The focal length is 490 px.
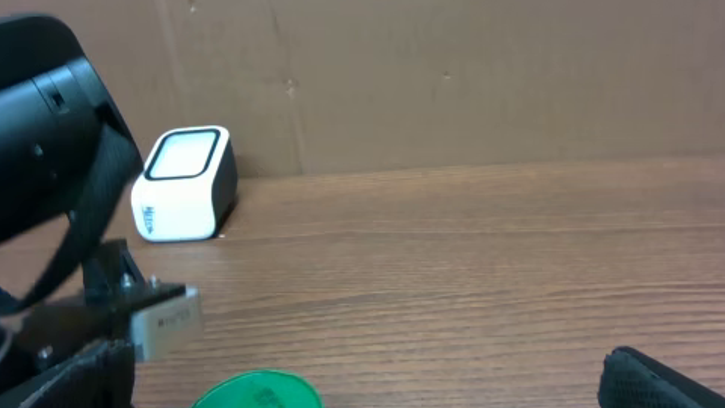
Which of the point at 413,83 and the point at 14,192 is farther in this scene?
the point at 413,83

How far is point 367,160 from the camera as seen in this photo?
63.3 cm

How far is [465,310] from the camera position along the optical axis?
0.379 meters

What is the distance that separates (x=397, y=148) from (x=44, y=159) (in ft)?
1.601

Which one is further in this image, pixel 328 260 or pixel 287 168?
pixel 287 168

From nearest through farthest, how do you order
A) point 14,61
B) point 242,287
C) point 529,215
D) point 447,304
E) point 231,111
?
1. point 14,61
2. point 447,304
3. point 242,287
4. point 529,215
5. point 231,111

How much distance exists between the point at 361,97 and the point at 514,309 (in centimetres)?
32.7

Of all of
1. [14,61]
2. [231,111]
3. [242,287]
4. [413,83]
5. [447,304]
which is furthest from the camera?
[231,111]

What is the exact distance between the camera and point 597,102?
1.850 feet

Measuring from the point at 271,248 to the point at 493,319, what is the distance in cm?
23.1

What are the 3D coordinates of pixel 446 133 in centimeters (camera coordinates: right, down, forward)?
(10.4, -8.7, 60.3)

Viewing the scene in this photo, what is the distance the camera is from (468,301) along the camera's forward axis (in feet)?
1.273

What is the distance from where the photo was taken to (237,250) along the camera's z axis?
498mm

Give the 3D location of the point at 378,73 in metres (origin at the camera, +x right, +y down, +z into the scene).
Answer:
(0.019, -0.156, 0.581)

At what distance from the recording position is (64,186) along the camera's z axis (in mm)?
169

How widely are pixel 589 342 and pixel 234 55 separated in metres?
0.489

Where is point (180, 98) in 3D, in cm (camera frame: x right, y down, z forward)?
(-23.3, -13.5, 62.7)

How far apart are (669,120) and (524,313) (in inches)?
14.04

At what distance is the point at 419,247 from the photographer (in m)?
0.466

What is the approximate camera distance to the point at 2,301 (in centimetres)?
18.2

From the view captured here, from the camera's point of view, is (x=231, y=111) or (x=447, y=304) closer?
(x=447, y=304)

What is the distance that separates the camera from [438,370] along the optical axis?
12.94 inches

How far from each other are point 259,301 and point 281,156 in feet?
0.884
